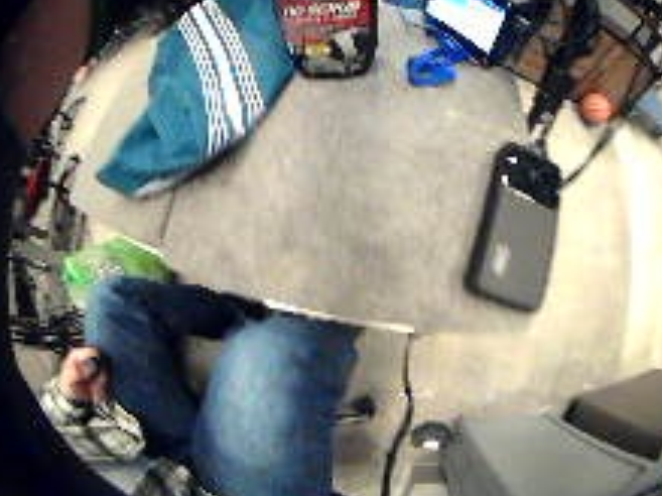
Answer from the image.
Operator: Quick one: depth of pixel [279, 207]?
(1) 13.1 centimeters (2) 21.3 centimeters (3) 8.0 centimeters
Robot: (2)
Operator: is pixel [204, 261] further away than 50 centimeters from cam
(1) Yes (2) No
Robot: (2)
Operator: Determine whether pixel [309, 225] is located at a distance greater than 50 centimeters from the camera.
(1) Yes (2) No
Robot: (2)
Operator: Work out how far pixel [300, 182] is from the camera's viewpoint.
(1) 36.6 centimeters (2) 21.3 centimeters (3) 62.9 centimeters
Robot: (2)
